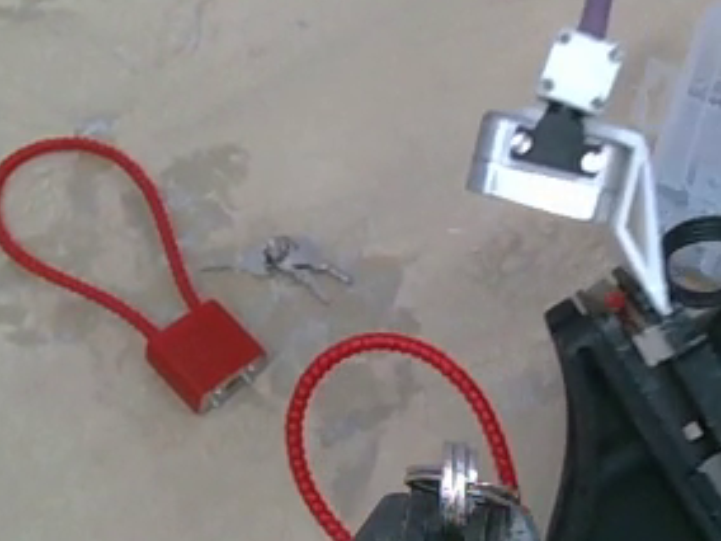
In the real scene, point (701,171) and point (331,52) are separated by 181mm, point to point.
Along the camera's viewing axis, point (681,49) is 560mm out.
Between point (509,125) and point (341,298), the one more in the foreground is point (509,125).
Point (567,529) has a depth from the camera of 301mm.
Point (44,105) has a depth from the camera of 489mm.
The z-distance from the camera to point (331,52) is 526mm.
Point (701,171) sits 474mm from the camera.
